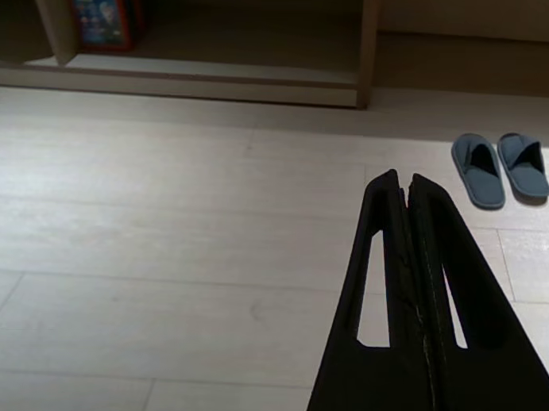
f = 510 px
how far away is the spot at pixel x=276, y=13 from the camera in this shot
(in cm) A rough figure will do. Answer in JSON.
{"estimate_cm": 172}

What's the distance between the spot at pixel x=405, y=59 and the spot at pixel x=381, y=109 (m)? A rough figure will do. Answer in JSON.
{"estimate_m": 0.32}

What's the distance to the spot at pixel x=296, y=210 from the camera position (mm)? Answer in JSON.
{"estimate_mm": 1104}

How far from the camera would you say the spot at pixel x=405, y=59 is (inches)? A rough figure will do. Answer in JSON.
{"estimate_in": 63}

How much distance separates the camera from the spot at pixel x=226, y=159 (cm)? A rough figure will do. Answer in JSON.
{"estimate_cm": 125}

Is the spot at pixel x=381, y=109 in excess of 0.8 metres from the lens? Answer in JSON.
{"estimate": true}

